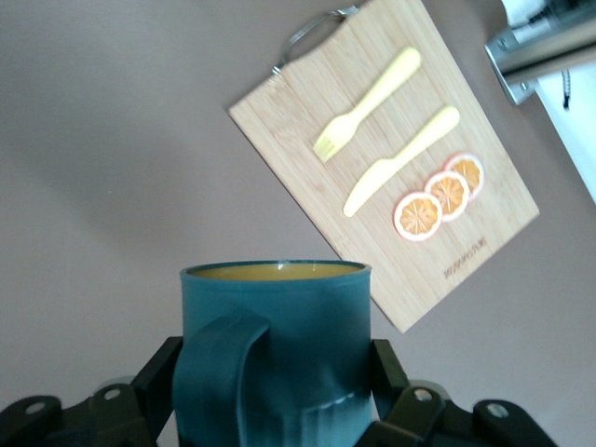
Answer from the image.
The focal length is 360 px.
- extra depth of pixel (541, 421) over pixel (401, 111): 138 mm.
- pixel (223, 35) camera depth: 363 mm.
- nearest to cam (pixel (477, 76)|pixel (202, 326)): Pixel (202, 326).
- sensor-to-pixel (501, 156) distance: 435 mm.
- pixel (328, 142) camera range: 383 mm.
